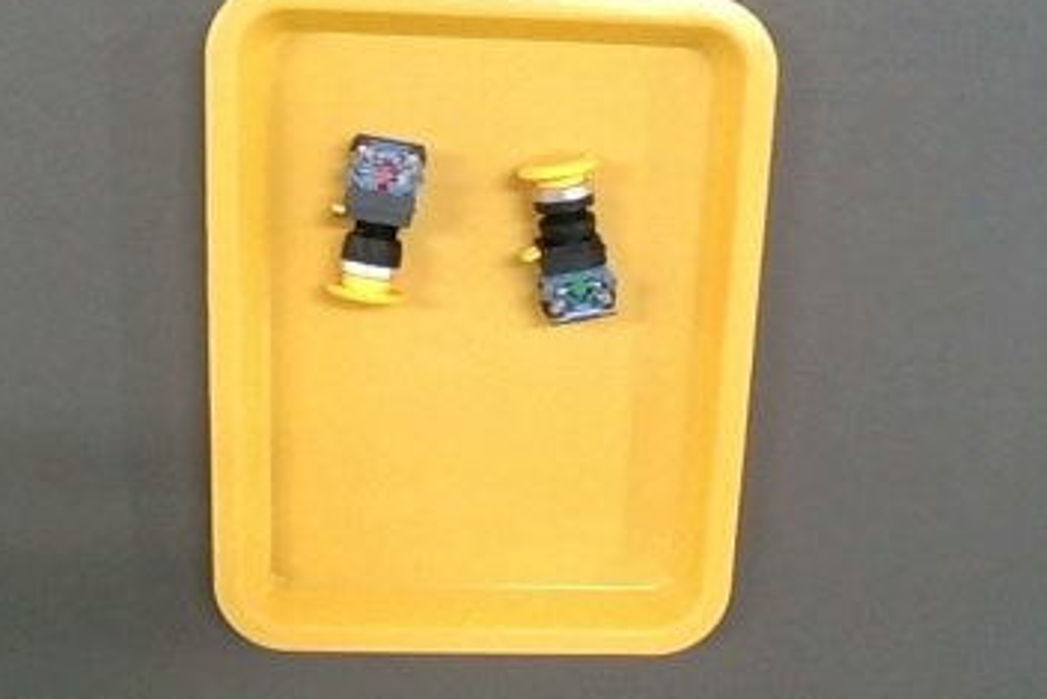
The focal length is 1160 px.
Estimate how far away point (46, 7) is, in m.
0.546
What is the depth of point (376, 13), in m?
0.529
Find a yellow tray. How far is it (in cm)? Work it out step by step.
Pixel: (450, 471)
Opposite edges: (209, 312), (753, 319)
Apparent size = √((753 - 209)² + (319 - 312)²) = 544 px
Actual size ≈ 26.4 cm
Depth = focal length × actual size / apparent size = 1160 × 26.4 / 544 = 56.3 cm
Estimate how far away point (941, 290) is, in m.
0.594
